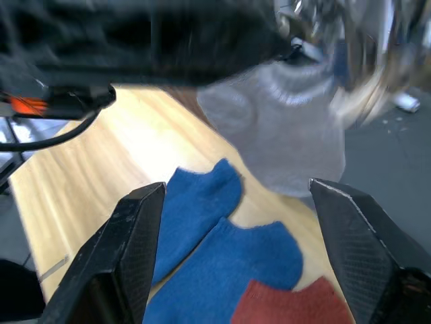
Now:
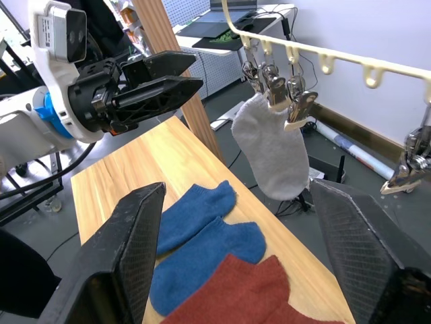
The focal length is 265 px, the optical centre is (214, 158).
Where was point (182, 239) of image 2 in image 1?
[176, 260]
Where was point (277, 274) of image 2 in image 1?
[334, 307]
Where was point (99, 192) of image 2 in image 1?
[50, 194]
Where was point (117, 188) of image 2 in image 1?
[73, 186]
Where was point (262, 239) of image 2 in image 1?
[296, 247]
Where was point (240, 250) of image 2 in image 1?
[265, 269]
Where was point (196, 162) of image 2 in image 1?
[174, 133]
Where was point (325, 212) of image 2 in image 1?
on the gripper
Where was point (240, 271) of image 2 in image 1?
[273, 306]
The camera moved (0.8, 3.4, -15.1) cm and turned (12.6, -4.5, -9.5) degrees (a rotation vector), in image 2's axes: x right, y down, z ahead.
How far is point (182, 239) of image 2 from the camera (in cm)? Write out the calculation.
In image 1: (176, 260)
Lens distortion: small
Without the rotation = (176, 260) rotated by (-12.6, 4.5, 9.5) degrees = (171, 325)
Parallax in y = 325 - 239 = 86 px
Pixels from centre = 325 - 158 = 167 px
Depth = (focal length × move down - pixels from centre × move ahead) / parallax = (265 × 3.4 - 167 × (-15.1)) / 86 = (901 - (-2521.7)) / 86 = 3422.7 / 86 = 39.8 cm
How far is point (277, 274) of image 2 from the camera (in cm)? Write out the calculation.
In image 1: (334, 307)
Lens distortion: small
Without the rotation = (334, 307) rotated by (-12.6, 4.5, 9.5) degrees = (347, 431)
Parallax in y = 431 - 274 = 157 px
Pixels from centre = 431 - 158 = 273 px
Depth = (focal length × move down - pixels from centre × move ahead) / parallax = (265 × 3.4 - 273 × (-15.1)) / 157 = (901 - (-4122.3)) / 157 = 5023.3 / 157 = 32.0 cm
